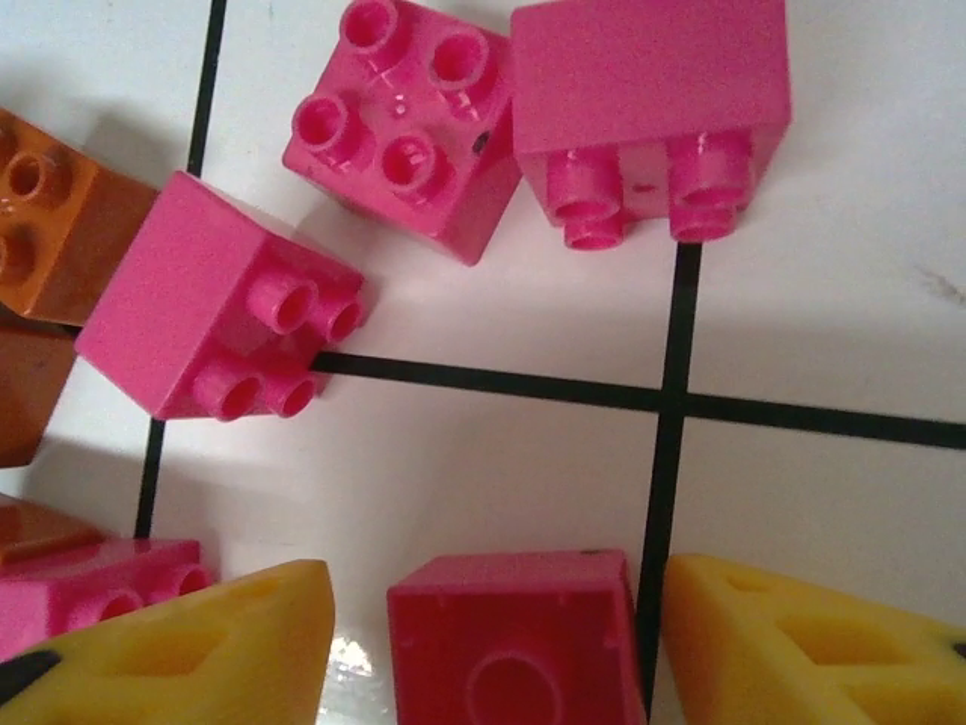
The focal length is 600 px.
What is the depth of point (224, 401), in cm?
8.7
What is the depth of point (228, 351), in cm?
8.8
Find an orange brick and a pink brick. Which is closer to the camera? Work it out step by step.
Orange brick: pixel (35, 354), depth ≈ 11.9 cm
Pink brick: pixel (652, 104), depth ≈ 6.7 cm
Depths: 6.7 < 11.9
Closer: pink brick
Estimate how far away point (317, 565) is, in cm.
8.6
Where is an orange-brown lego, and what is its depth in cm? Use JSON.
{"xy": [71, 215], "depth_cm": 10.7}
